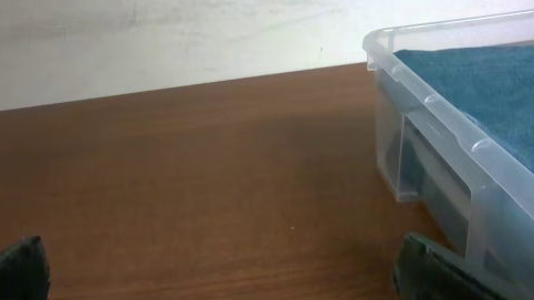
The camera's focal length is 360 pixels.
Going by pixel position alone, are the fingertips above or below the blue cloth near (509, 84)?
Below
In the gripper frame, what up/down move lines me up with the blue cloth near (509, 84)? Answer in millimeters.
Down: 24 mm
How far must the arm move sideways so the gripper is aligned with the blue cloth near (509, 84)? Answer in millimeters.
Right: 231 mm
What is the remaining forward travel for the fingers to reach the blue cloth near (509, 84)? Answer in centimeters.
20.3 cm
